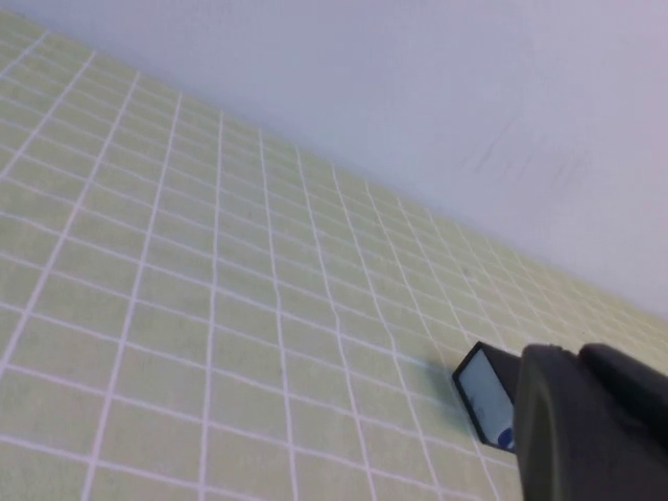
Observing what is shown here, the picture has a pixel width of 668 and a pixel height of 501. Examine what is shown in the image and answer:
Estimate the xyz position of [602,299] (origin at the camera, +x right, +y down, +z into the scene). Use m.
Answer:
(0.388, 0.058, 0.904)

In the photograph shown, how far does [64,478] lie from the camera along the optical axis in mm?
262

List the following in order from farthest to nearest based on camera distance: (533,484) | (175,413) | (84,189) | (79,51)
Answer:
(79,51) > (84,189) > (175,413) > (533,484)

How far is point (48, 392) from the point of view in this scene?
29.5 cm

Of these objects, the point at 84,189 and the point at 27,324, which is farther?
the point at 84,189

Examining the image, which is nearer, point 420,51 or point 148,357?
point 148,357

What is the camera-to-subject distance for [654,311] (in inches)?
38.60

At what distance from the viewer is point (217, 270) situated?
459 mm

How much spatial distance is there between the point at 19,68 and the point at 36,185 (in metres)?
0.208

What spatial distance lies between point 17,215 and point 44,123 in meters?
0.151

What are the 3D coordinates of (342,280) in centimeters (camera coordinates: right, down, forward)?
(1.1, 1.9, 54.7)

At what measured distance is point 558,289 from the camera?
831 millimetres

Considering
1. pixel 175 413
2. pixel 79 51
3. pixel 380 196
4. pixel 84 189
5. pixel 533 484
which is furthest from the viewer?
pixel 380 196

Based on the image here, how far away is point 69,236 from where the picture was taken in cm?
40.5

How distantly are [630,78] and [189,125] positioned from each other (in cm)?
53.6

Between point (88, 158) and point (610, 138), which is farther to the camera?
point (610, 138)

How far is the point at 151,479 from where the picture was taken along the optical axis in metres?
0.282

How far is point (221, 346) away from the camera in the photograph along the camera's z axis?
0.388m

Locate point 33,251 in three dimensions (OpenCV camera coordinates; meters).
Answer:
(-0.175, -0.004, 0.376)

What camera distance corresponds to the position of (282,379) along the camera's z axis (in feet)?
1.277

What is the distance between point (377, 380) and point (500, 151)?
0.479m

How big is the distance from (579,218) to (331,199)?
0.395 meters

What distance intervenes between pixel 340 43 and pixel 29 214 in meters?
0.441
